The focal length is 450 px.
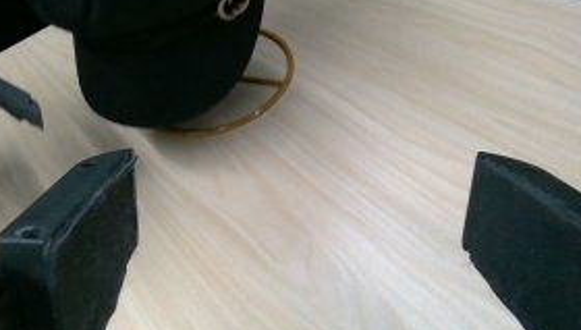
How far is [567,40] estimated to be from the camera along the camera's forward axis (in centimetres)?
38.4

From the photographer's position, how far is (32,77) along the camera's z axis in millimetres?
481

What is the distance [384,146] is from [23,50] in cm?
45.5

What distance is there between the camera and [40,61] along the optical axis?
50.1cm

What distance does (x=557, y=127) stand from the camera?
332 millimetres

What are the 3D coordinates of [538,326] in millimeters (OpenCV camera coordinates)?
(43, 28, 83)

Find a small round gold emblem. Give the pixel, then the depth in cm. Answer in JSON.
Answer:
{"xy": [233, 1], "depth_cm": 27.0}

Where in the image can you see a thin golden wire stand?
(274,90)

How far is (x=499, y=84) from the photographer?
0.366 meters

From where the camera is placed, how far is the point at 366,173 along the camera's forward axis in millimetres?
332

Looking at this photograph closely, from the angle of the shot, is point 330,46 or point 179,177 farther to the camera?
point 330,46

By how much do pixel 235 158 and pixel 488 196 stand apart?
0.915ft

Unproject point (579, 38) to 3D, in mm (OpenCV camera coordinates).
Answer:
(238, -105, 383)

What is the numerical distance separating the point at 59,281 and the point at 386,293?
239 millimetres

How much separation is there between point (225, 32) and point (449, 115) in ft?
0.600

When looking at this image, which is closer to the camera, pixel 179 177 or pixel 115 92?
pixel 115 92

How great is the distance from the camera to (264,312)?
0.280m

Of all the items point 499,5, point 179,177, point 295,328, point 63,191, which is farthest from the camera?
point 499,5

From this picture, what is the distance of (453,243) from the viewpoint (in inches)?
11.43
